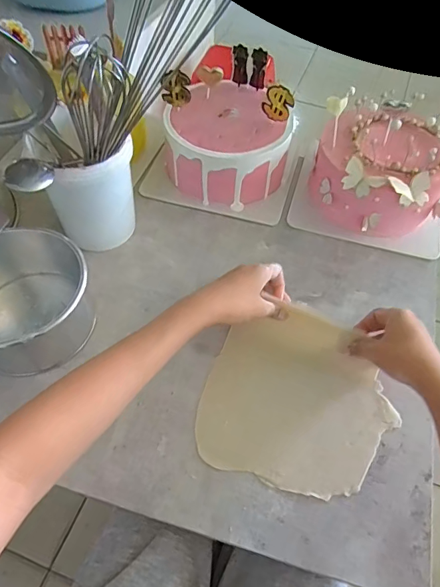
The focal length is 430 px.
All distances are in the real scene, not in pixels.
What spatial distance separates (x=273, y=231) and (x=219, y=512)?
36.3 cm

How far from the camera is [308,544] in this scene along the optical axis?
0.380 m

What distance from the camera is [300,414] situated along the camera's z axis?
17.74 inches

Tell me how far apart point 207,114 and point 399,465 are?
49.6 centimetres

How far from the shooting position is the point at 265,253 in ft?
1.883

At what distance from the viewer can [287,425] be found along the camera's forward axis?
17.51 inches

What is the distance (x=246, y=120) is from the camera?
1.929 ft

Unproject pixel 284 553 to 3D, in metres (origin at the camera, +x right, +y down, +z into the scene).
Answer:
(0.057, 0.232, 0.375)

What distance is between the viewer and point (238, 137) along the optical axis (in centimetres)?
57.1

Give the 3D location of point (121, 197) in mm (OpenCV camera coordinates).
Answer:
(-117, -114, 508)

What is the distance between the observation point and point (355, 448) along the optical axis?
1.405 ft

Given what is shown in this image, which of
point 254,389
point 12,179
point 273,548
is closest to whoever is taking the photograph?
point 273,548

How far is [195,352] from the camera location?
481 millimetres

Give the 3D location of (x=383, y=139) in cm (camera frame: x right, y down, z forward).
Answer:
(21.7, -20.4, 57.1)

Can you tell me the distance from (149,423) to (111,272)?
7.85 inches

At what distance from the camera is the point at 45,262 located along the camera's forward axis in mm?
494

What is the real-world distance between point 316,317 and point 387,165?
0.218 meters

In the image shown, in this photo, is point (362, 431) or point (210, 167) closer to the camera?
point (362, 431)

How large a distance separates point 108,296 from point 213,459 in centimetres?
22.6

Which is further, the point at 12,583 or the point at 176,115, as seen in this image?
the point at 12,583

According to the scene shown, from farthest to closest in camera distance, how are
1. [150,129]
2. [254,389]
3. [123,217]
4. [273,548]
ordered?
[150,129]
[123,217]
[254,389]
[273,548]

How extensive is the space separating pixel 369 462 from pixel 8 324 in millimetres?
430

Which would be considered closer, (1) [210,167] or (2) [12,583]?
(1) [210,167]
